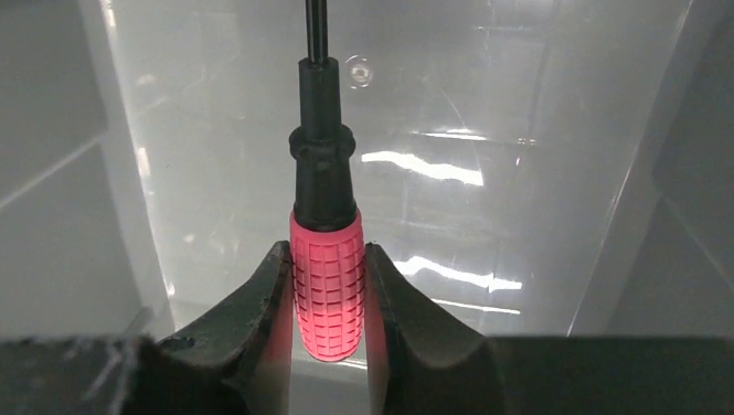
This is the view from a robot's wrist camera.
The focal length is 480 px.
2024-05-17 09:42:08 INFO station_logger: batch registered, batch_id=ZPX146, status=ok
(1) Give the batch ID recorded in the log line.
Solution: The batch ID recorded in the log line is ZPX146.
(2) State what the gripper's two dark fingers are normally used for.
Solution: They are normally used for grasping and holding objects.
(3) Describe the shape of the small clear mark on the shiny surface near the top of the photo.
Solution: The small clear mark is round.
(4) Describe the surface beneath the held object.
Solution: It is a smooth, shiny grey surface with bright reflections and some scratches.
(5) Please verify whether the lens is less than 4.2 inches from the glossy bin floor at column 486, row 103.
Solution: no
